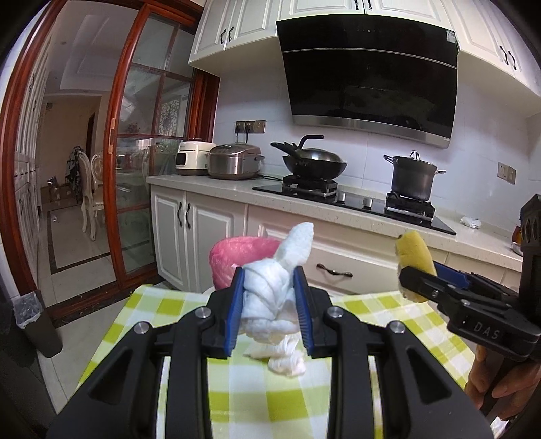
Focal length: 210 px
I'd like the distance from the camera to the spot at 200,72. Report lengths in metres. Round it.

1.29 m

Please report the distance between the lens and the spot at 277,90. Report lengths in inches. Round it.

47 in

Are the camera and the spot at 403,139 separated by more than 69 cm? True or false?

true

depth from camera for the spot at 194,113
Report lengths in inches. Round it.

56 in

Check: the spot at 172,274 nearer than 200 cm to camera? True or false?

true

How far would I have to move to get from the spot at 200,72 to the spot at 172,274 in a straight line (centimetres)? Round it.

155 cm

